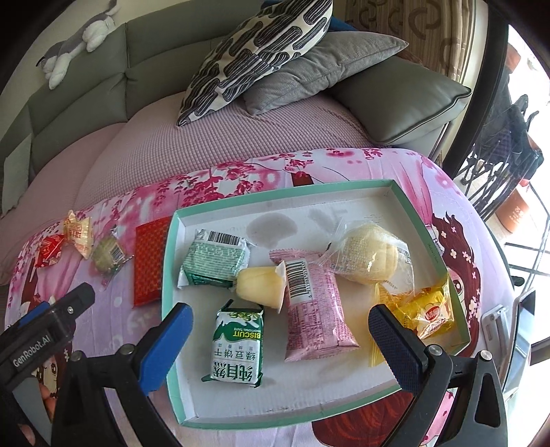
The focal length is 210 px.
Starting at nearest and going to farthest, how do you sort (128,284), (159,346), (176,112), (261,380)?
(159,346)
(261,380)
(128,284)
(176,112)

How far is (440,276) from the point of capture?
0.611 ft

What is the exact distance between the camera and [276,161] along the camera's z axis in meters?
0.307

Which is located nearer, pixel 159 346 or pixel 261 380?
pixel 159 346

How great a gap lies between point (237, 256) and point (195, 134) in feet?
1.003

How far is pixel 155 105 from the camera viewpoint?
0.537 m

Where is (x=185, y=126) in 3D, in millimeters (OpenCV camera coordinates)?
(-204, -253, 376)

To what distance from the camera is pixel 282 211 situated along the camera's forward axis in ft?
0.849

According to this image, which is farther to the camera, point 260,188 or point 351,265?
point 260,188

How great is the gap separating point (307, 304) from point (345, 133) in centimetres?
35.8

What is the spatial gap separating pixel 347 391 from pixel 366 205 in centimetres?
22.4

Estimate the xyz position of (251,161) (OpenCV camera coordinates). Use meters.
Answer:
(-0.043, -0.126, 0.311)

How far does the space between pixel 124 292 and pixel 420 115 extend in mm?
585

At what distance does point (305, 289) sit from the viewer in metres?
0.170

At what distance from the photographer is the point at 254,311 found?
174 mm

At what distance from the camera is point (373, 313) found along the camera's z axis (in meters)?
0.097

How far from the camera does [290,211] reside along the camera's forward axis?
0.259m
